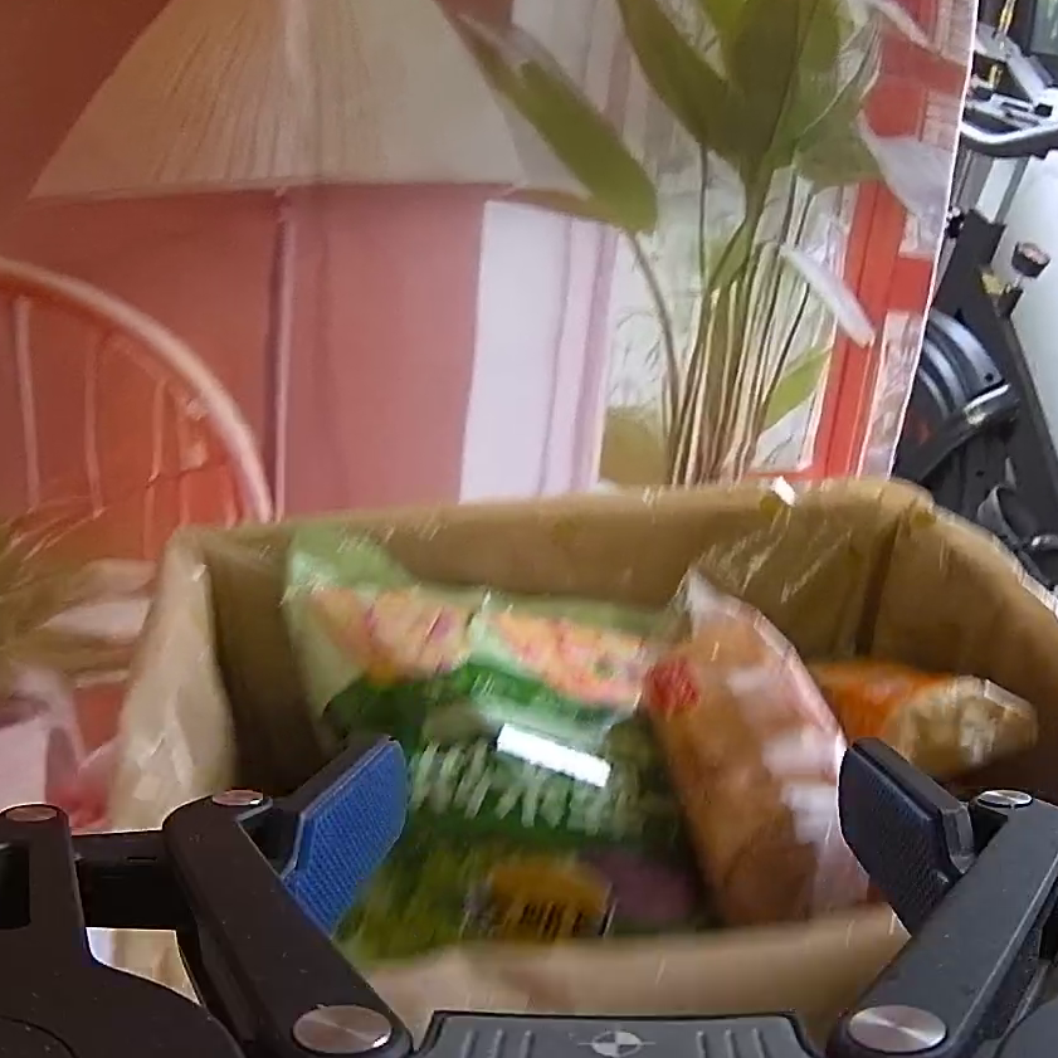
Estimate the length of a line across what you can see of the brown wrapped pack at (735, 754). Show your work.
True size ≈ 4.9 cm
Opposite edges: (669, 777), (838, 719)
Size in the image = √((838 - 669)² + (777 - 719)²) = 179 px
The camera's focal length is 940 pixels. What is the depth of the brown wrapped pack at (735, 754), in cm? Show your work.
Distance from the camera = focal length × true size / size in the image = 940 × 4.9 / 179 = 25.7 cm
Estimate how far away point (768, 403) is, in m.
0.62
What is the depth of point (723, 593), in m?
0.36
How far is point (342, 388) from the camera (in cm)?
45.2
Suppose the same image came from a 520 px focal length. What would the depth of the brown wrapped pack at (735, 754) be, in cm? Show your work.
Distance from the camera = focal length × true size / size in the image = 520 × 4.9 / 179 = 14.2 cm
